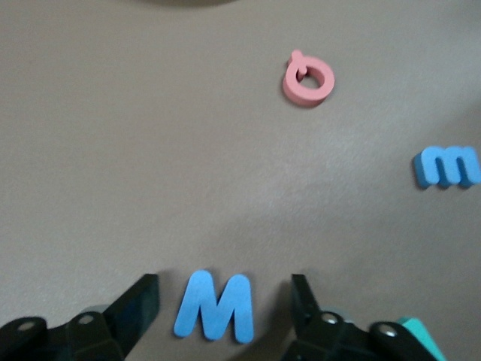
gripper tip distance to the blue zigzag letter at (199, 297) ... 2.4 cm
